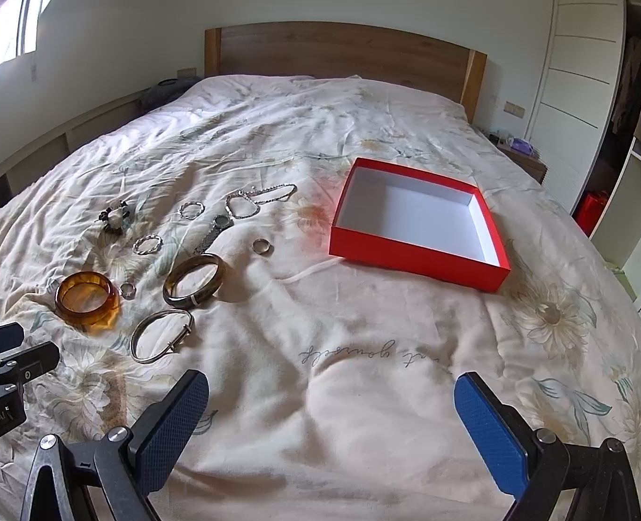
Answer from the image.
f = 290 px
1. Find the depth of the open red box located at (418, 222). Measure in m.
About 0.385 meters.
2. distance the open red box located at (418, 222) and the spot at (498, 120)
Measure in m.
I get 1.959 meters.
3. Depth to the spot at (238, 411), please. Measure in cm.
I'd estimate 18.4 centimeters.
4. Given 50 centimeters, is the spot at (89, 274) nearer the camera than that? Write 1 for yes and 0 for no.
1
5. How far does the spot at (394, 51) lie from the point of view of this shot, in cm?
The depth is 144.6 centimeters.
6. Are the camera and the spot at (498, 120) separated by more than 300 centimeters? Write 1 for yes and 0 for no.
0
